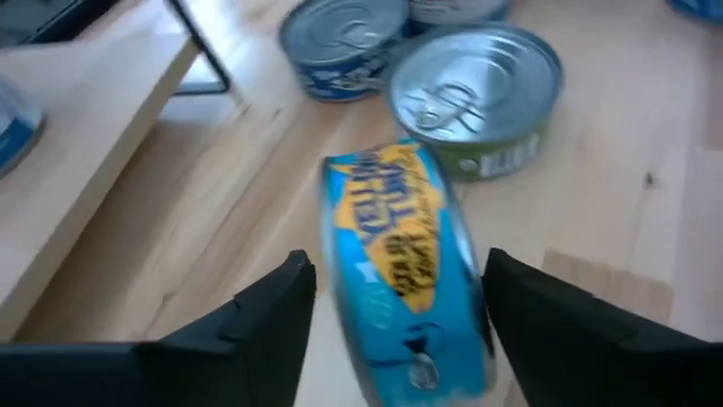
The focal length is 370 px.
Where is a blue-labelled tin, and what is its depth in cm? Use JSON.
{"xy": [395, 236], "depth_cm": 8.7}
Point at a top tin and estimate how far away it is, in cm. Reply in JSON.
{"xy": [476, 84], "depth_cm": 18.2}
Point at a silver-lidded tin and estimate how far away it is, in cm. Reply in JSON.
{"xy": [20, 113], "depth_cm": 20.3}
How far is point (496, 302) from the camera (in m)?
0.10
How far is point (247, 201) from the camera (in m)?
0.21
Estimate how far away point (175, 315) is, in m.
0.18
